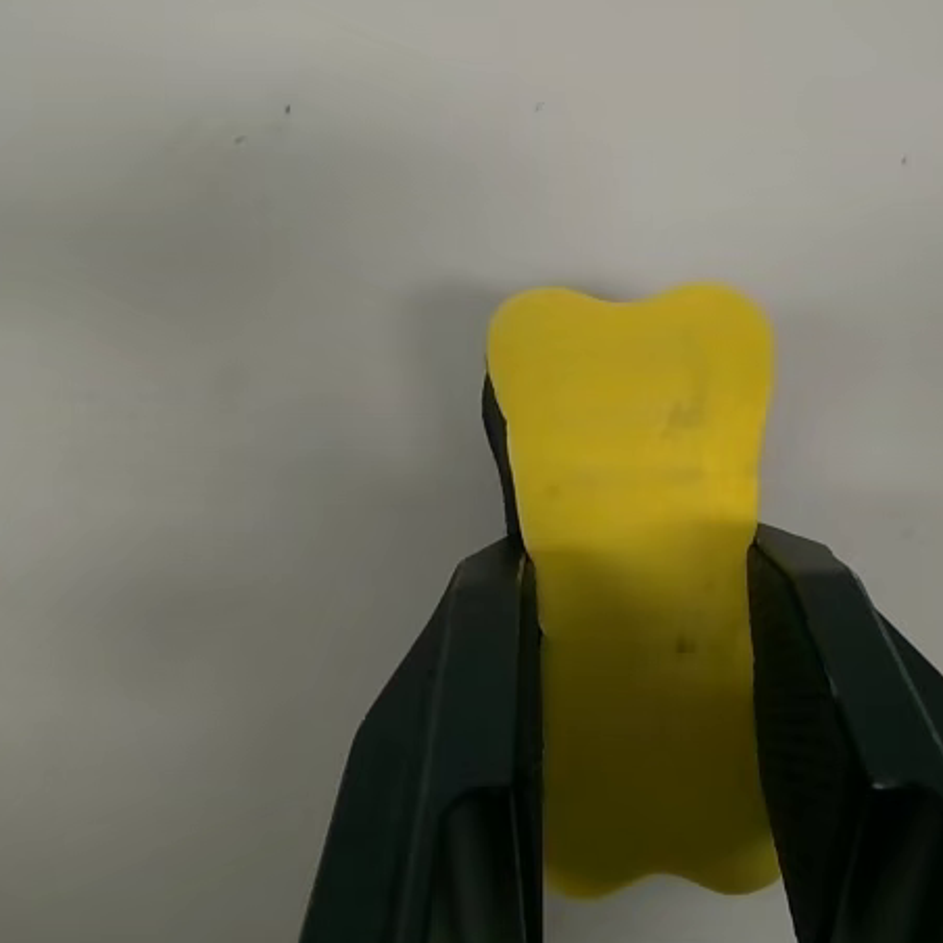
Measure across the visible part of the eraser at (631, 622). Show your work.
Real size ≈ 6.2 cm
Edges: (627, 304), (636, 880)
Size in pixels = √((636 - 627)² + (880 - 304)²) = 576 px
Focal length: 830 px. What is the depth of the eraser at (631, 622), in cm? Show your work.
Distance from the camera = focal length · real size / size in pixels = 830 · 6.2 / 576 = 8.9 cm
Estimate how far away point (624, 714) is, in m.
0.086
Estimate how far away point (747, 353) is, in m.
0.094
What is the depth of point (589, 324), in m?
0.092
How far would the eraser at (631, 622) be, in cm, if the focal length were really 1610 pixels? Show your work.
Distance from the camera = focal length · real size / size in pixels = 1610 · 6.2 / 576 = 17.3 cm
